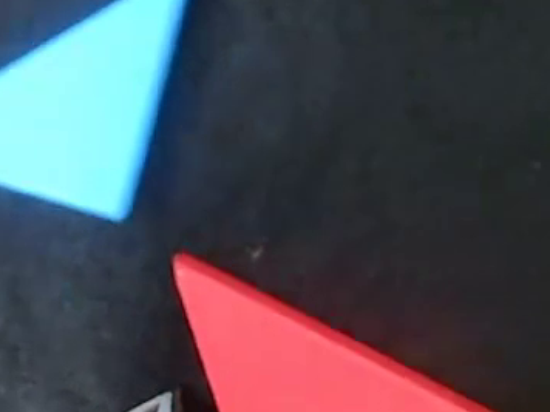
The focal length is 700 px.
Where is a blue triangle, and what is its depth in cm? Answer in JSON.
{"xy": [54, 130], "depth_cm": 8.9}
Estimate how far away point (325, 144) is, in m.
0.096
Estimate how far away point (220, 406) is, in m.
0.106
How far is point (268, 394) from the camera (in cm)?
10.5
